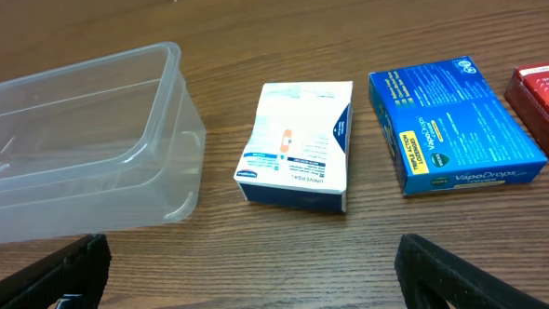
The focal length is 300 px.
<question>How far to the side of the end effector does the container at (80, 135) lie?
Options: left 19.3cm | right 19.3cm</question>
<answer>left 19.3cm</answer>
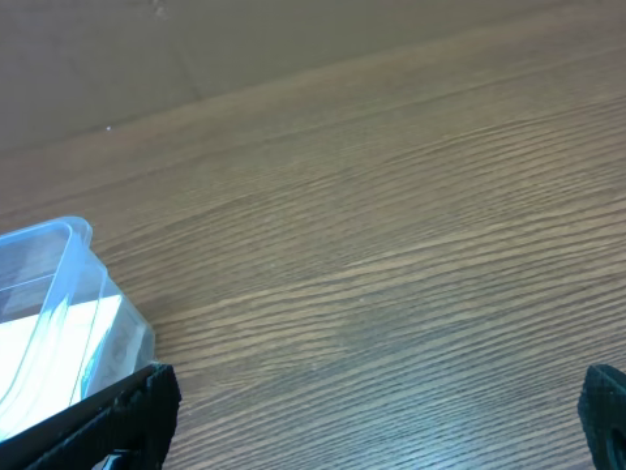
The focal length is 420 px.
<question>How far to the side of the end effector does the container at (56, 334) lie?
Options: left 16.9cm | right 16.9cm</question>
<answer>left 16.9cm</answer>
